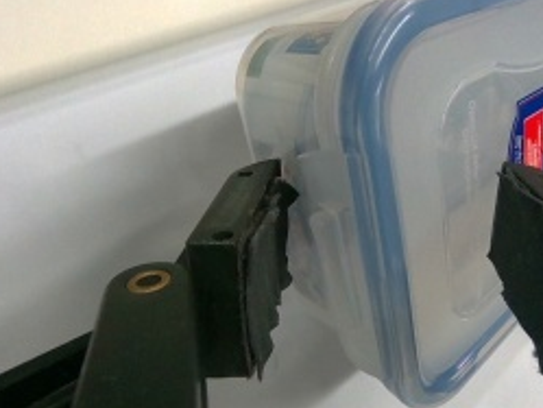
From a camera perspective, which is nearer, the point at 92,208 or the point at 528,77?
the point at 528,77

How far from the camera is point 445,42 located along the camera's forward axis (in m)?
0.083

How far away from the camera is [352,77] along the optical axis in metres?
0.076

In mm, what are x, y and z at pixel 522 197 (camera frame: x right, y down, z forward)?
(44, -1, 78)

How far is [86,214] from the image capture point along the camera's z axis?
16.7 centimetres

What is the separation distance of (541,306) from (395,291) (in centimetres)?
2.6

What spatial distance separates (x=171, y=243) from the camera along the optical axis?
6.61 inches

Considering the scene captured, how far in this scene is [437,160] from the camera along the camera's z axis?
88 mm

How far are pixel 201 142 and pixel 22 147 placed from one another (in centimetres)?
5.8

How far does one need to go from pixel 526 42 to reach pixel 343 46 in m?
0.050

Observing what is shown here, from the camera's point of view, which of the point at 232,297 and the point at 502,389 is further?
the point at 502,389

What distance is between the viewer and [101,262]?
0.528ft

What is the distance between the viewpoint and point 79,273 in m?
0.158

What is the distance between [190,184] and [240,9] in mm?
83

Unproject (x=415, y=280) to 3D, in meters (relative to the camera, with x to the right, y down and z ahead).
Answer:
(0.029, 0.015, 0.092)

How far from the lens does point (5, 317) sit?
149 mm

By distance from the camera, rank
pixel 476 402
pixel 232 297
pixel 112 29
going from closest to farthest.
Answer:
pixel 232 297, pixel 476 402, pixel 112 29

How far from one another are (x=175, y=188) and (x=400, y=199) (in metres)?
0.109

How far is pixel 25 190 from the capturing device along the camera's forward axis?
0.166m

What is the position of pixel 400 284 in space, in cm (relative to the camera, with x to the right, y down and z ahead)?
(2.5, 1.5, 8.9)

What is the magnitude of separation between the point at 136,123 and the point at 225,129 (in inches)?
1.29

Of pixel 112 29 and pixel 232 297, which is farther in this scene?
pixel 112 29

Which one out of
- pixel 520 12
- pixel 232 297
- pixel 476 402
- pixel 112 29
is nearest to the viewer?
pixel 232 297
